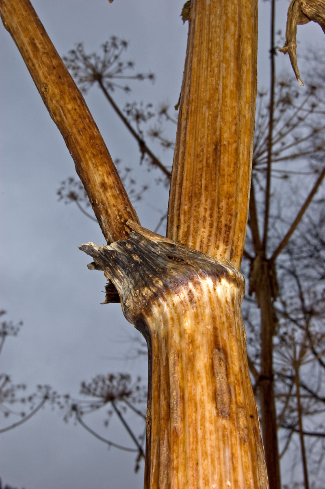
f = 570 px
**is the slender branch at (134, 132) further away than 94 inches from cam
Yes or no?**
no

**Pixel (247, 133) or pixel (162, 383), farther from camera?**
pixel (247, 133)

**Estimate the distance from the camera to pixel (195, 242). Measure in inches. Leave out the unit.**
15.1

**Estimate the distance from the camera to pixel (205, 20). Measure in inches. Leave out the unit.**
17.2

**Checking: how far is the slender branch at (134, 132) from pixel (247, 133)? Measure in inches. Leave out the unit.**
31.8

**What distance separates pixel (195, 242) from pixel (205, 20)? Measure in inches. Leave out the unit.**
7.0

